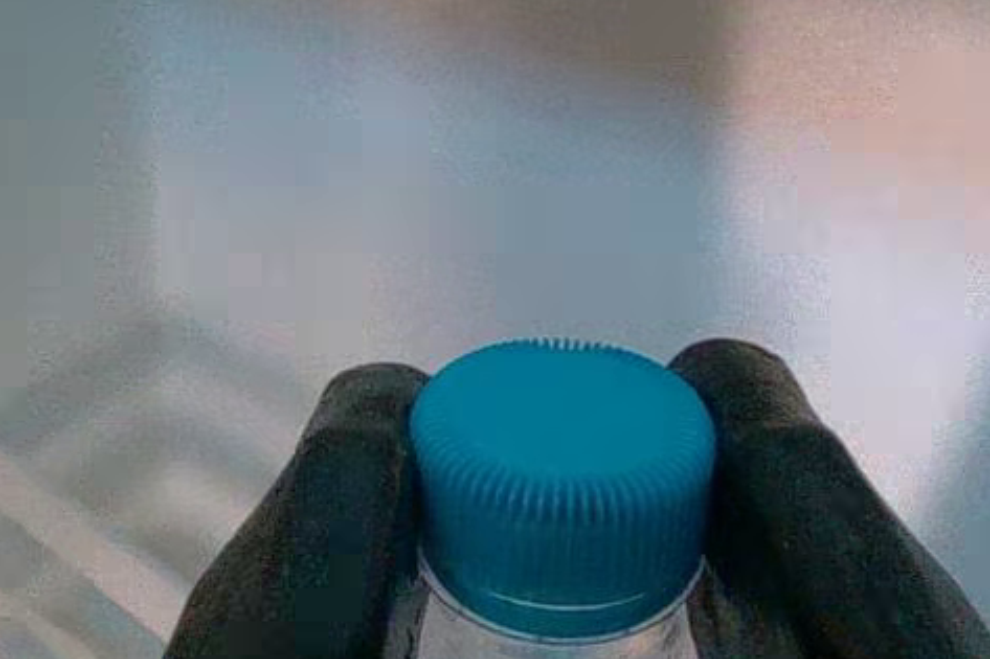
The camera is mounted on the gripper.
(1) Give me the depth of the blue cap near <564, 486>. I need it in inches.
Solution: 2.8 inches.
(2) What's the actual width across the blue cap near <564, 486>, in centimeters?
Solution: 2.5 centimeters.
